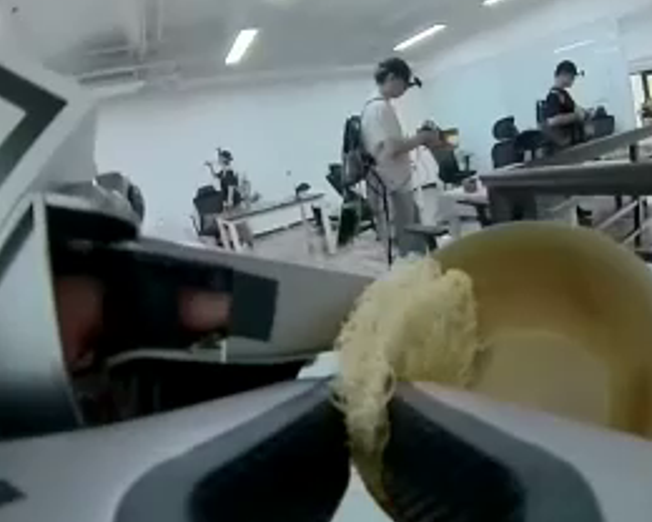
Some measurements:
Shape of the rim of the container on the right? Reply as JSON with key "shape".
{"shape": "round"}
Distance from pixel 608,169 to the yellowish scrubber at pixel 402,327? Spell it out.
Ninety-seven centimetres.
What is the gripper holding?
The gripper is holding a pale yellow, stringy, curly clump.
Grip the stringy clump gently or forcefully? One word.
Gently
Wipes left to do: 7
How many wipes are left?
There are 7 wipes left to do.
